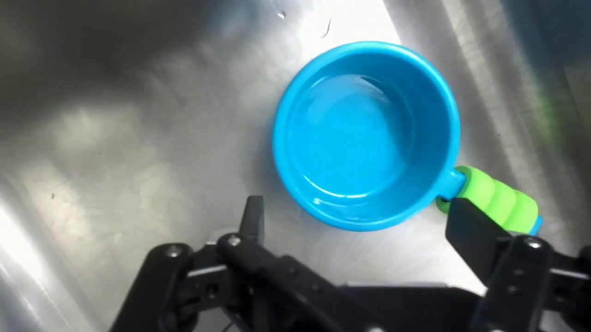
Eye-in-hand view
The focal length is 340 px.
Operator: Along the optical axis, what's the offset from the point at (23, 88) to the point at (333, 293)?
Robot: -13.5 centimetres
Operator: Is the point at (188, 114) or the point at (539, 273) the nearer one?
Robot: The point at (539, 273)
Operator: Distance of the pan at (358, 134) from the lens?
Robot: 24.4 centimetres
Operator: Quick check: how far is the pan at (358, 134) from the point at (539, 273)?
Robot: 16.1 centimetres
